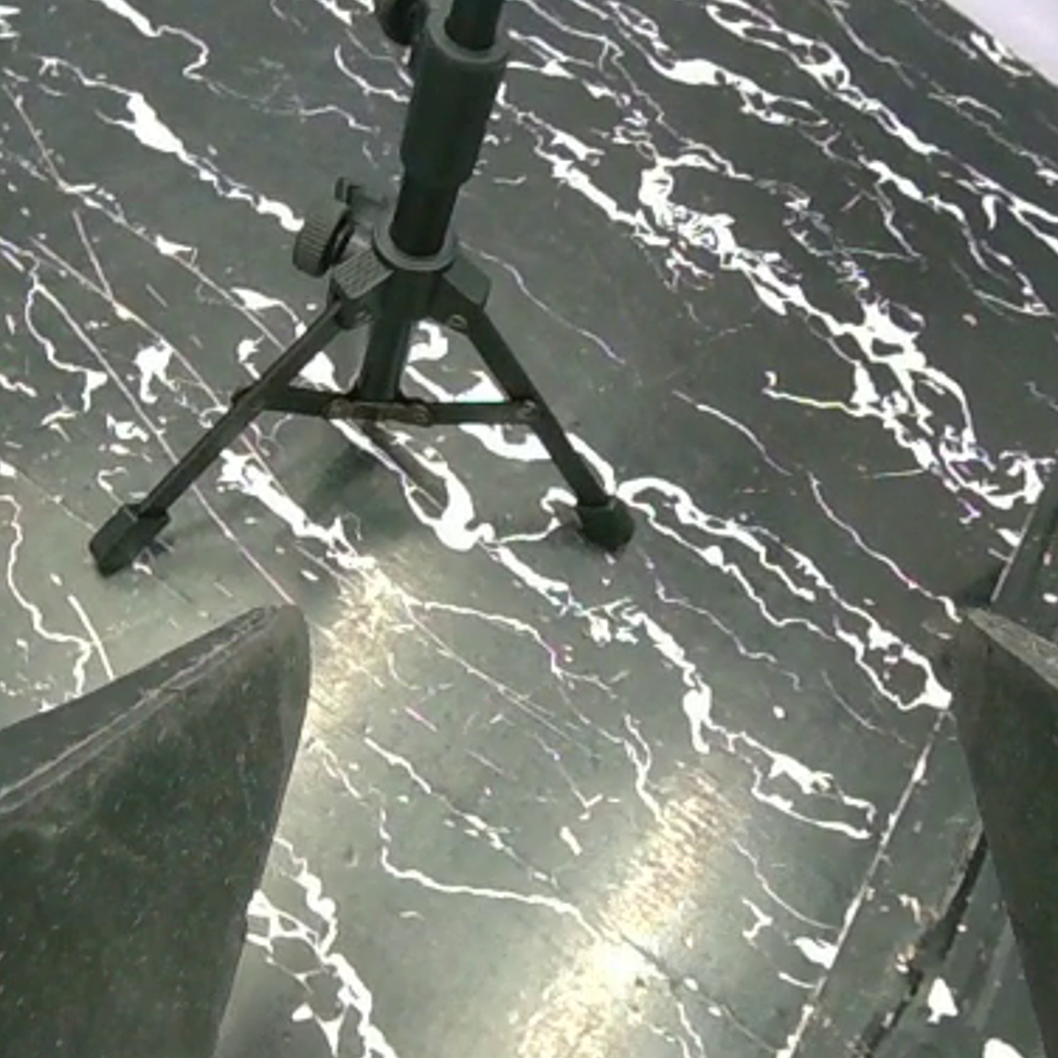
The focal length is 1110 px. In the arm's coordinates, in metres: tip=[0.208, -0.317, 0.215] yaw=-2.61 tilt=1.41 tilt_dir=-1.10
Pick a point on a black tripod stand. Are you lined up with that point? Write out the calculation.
Black tripod stand: pixel (392, 268)
Going straight down, the gripper lands at: (393, 899)
Offset right in the picture ~ -0.032 m
Offset up in the picture ~ 0.139 m
Picture right, in the arm's axes = (cos(yaw), sin(yaw)) = (cos(-2.61), sin(-2.61)) = (-0.862, -0.507)
Picture up, in the arm's axes = (-sin(yaw), cos(yaw)) = (0.507, -0.862)
Move = offset right * picture right + offset up * picture up = -0.032 * (-0.862, -0.507) + 0.139 * (0.507, -0.862) = (0.098, -0.104) m
New position = tip + move = (0.208, -0.317) + (0.098, -0.104) = (0.306, -0.421) m
Distance to move = sqrt(0.098**2 + (-0.104)**2) = 0.143 m
Lined up (within 0.02 m)? 0.143 >= 0.02, so no
